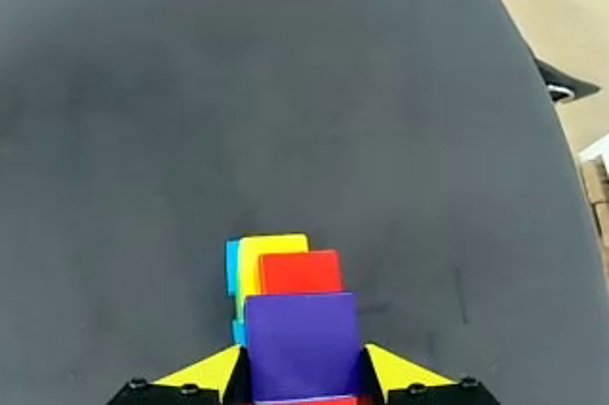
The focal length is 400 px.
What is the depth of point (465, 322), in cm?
27.4
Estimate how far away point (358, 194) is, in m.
0.29
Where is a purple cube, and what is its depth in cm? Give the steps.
Pixel: (303, 337)
Opposite edges: (247, 350), (359, 342)
Size in pixels = √((359 - 247)² + (350 - 342)²) = 112 px
True size ≈ 3.3 cm
Depth = focal length · true size / size in pixels = 400 · 3.3 / 112 = 11.8 cm
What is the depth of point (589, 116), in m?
1.53
